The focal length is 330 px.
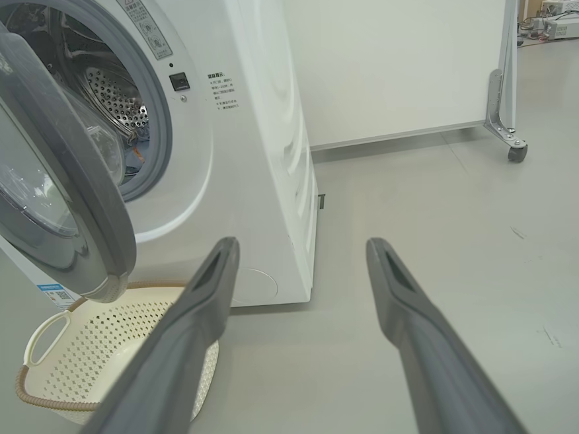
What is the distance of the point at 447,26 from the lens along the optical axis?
0.924m

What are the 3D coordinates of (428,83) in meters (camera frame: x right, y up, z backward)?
(0.422, 0.406, -1.012)

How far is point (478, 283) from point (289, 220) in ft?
1.349

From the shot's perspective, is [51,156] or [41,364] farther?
[41,364]

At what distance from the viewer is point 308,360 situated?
57.0 cm

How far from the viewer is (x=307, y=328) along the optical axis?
629 mm

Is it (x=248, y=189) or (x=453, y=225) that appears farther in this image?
(x=453, y=225)

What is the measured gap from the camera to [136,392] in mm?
59

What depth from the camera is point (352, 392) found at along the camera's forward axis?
505 mm

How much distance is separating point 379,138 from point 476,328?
741 mm

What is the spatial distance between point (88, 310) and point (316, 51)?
2.945ft

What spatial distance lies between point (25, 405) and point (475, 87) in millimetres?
1399

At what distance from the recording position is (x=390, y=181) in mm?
1026

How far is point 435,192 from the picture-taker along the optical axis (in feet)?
3.038

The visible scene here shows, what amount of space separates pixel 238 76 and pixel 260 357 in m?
0.474

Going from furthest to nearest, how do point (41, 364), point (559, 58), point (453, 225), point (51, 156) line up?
point (559, 58)
point (453, 225)
point (41, 364)
point (51, 156)

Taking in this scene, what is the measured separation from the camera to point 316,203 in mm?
941

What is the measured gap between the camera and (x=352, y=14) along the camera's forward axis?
928 mm

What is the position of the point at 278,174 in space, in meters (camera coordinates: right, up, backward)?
(-0.018, 0.066, -0.513)

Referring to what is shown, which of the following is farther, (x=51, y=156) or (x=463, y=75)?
(x=463, y=75)

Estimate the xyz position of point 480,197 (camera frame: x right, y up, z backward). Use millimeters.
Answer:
(509, 54, -867)

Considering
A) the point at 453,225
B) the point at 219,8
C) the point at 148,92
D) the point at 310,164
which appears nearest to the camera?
the point at 219,8

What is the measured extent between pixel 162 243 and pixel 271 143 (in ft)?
0.892
